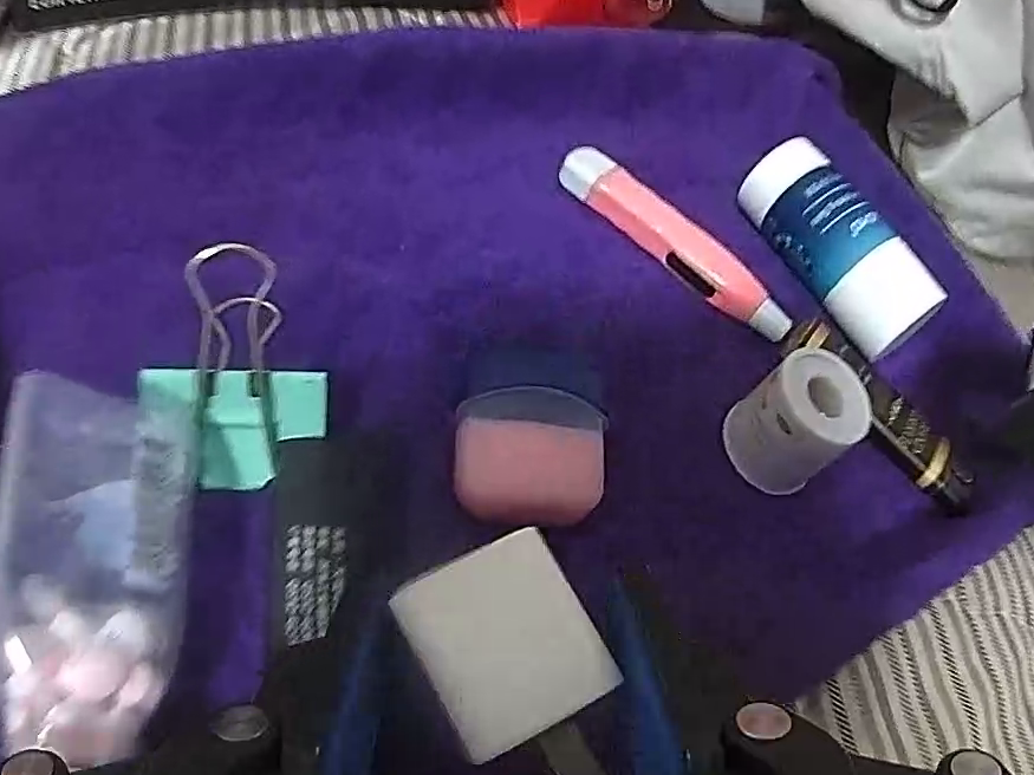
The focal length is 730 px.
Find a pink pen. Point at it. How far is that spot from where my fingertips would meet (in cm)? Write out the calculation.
Where the fingertips would meet: pixel (498, 588), depth ≈ 13.1 cm
Pink pen: pixel (592, 178), depth ≈ 22.2 cm
Ahead = object depth - fingertip depth = 22.2 - 13.1 = 9.1 cm
Right of the fingertips ≈ 3.0 cm
Down from the fingertips ≈ -10.5 cm
Total distance = √(ahead² + right² + down²) = √(9.1² + 3.0² + (-10.5)²) = 14.2 cm
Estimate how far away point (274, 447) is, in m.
0.150
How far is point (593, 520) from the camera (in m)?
0.173
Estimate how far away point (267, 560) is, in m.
0.148
